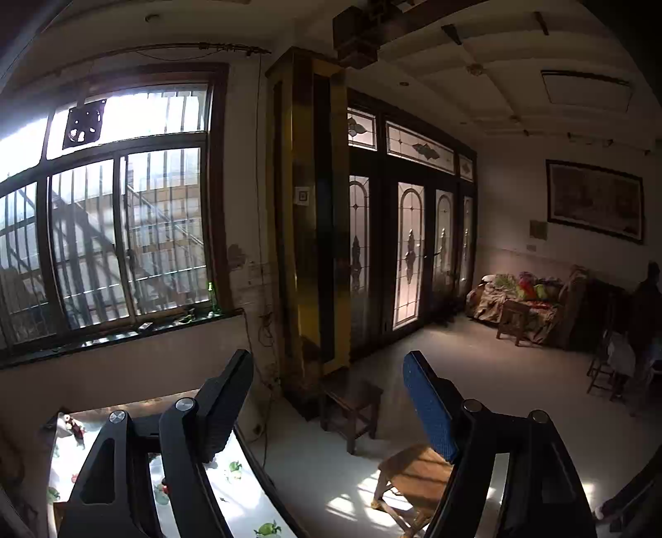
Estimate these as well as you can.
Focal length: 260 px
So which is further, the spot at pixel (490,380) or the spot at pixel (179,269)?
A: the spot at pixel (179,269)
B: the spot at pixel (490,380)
B
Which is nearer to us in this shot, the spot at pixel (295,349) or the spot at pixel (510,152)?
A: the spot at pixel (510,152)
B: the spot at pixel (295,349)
B
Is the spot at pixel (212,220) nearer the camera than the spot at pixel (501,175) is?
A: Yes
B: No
A
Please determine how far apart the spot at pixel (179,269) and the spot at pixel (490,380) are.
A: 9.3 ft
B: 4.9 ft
A
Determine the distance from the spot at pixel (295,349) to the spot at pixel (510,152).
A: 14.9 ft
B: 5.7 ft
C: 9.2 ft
A
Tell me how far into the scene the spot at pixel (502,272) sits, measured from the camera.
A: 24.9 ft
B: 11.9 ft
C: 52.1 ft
B
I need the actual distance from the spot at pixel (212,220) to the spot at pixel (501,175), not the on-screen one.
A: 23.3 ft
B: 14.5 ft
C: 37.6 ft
B
